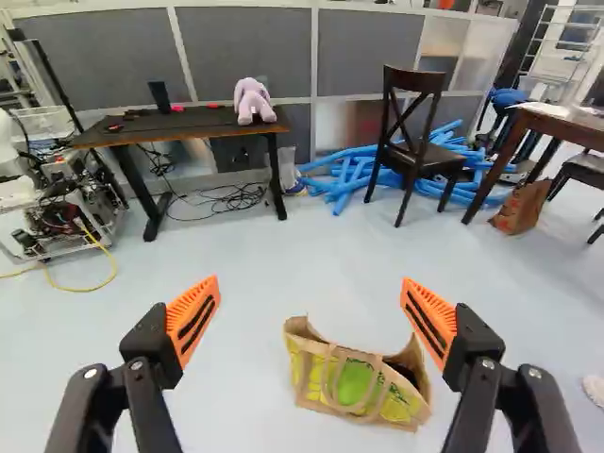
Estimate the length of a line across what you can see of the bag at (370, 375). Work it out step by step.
Physical size: about 44.6 cm
Edges: (289, 362), (429, 385)
Size in the image = sqrt((429 - 289)^2 + (385 - 362)^2) = 142 px
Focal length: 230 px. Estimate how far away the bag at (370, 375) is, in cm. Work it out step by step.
Distance = focal length * physical size / size in the image = 230 * 44.6 / 142 = 72.2 cm
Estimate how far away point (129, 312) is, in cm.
107.5
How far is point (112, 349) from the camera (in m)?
0.940
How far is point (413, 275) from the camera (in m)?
1.271
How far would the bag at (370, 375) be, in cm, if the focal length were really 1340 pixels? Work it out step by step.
Distance = focal length * physical size / size in the image = 1340 * 44.6 / 142 = 420.9 cm
